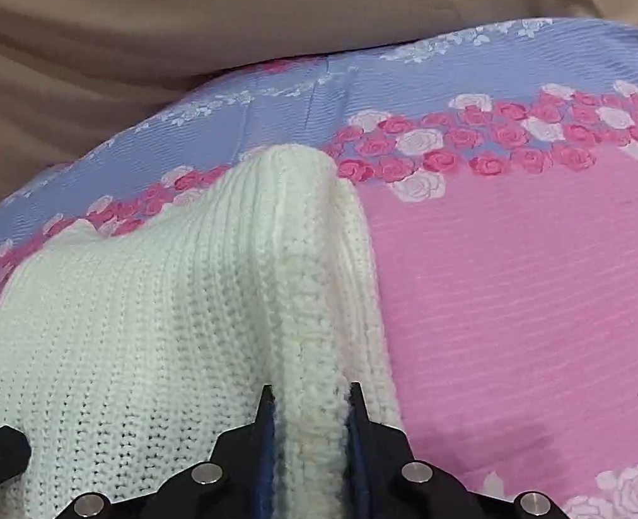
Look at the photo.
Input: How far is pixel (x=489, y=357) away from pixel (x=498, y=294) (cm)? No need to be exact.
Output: 4 centimetres
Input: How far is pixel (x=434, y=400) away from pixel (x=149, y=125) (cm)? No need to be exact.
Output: 47 centimetres
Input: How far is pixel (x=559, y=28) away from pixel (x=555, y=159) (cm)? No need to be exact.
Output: 25 centimetres
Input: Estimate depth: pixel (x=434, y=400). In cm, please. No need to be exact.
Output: 15 centimetres
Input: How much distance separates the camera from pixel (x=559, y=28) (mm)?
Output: 337 millimetres
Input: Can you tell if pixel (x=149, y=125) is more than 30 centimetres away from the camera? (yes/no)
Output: yes
